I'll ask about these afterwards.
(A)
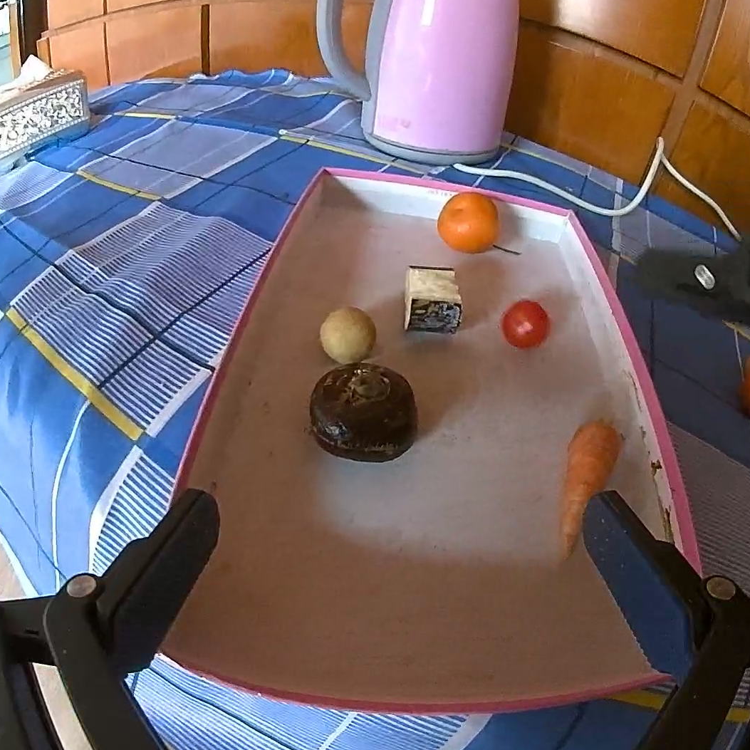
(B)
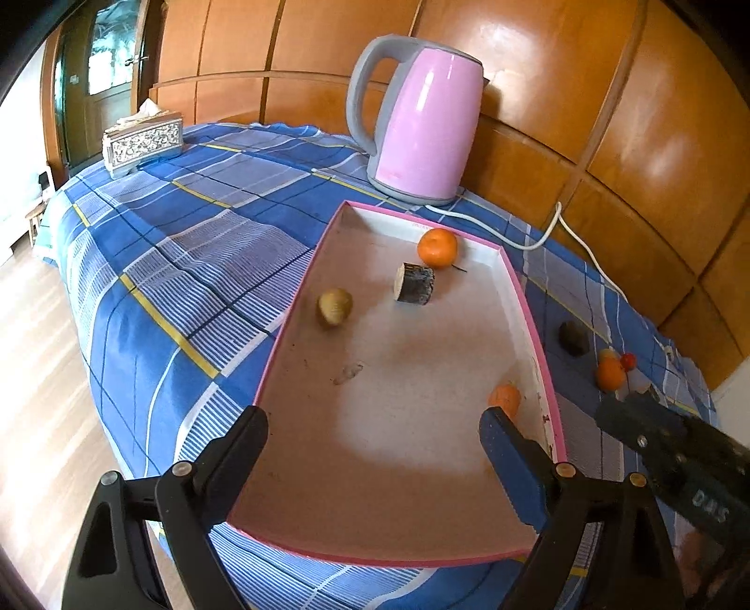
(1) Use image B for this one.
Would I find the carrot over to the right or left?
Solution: right
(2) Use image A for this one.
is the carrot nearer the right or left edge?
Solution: right
